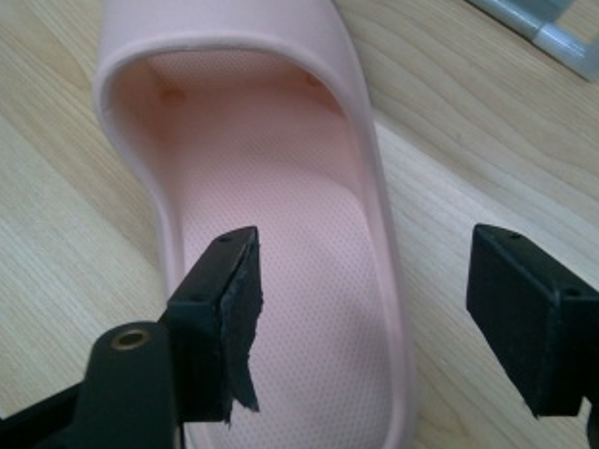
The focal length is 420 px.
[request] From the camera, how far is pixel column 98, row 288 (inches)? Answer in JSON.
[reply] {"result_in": 7.4}
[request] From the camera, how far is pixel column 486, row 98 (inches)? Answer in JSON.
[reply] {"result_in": 7.8}
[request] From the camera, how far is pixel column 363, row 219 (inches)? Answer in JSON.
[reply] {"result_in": 6.1}
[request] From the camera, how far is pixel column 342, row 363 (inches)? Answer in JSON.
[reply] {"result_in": 5.5}
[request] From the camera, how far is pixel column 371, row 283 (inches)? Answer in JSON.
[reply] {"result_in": 5.9}
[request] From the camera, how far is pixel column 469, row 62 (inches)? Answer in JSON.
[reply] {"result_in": 8.1}
